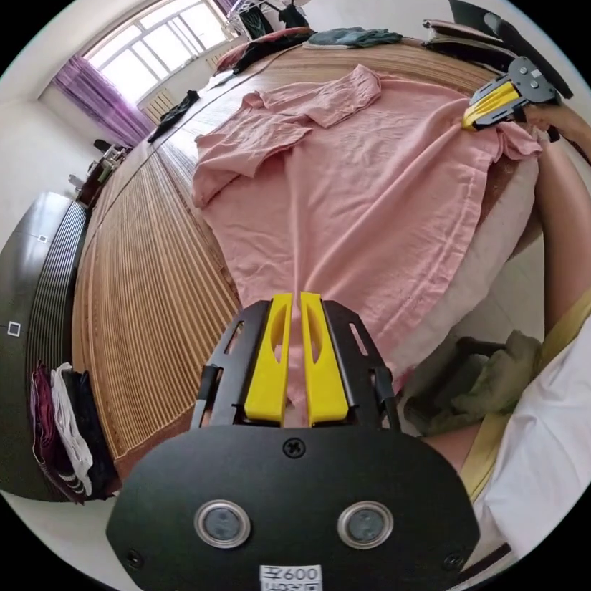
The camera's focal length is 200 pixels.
### Tell me whether the spot at pixel (233,182) is closer to the camera than the spot at pixel (155,142). Answer yes or no.
Yes

### How far is the spot at pixel (155,142) away from the spot at pixel (274,168)?
~121.9cm

### How far into the scene is the spot at pixel (340,268), counting from the camera?
~24.0cm

### whether the spot at pixel (274,168) is farther from the viewer than the spot at pixel (379,276)
Answer yes or no.
Yes

### Can you tell me which is farther away, the spot at pixel (175,209) or the spot at pixel (157,296)?
The spot at pixel (175,209)

